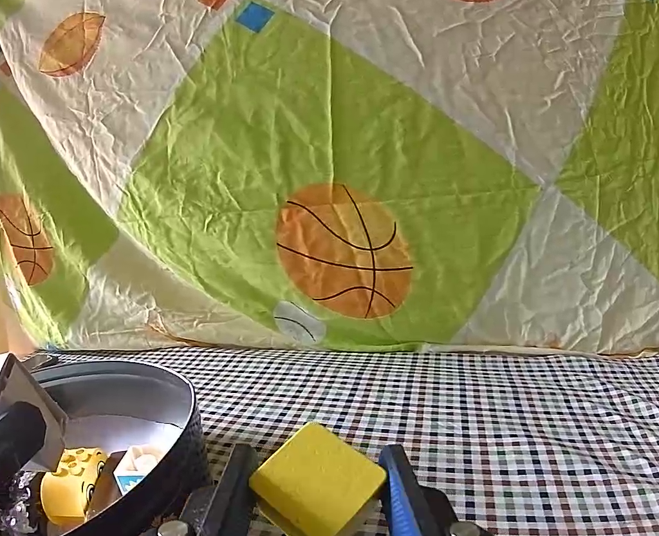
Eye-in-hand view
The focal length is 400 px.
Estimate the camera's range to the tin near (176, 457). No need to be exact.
Around 18cm.
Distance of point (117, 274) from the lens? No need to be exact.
Somewhere near 52cm.
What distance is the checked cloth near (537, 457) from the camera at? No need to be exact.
That's 25cm.
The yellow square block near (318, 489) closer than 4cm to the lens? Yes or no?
No
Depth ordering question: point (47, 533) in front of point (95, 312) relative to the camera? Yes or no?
Yes
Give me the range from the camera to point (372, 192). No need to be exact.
Somewhere near 44cm.
